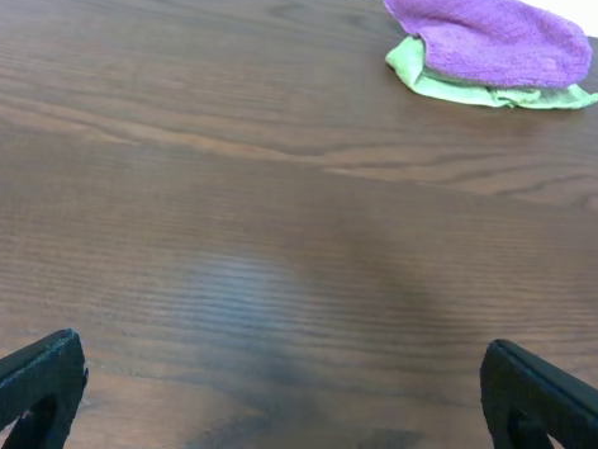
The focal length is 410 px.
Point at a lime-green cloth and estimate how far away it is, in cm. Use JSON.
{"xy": [428, 83], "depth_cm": 40.7}
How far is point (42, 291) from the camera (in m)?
0.225
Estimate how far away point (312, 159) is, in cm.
32.4
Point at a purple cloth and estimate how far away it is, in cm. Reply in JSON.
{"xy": [502, 43], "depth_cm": 41.6}
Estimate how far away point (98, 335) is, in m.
0.215
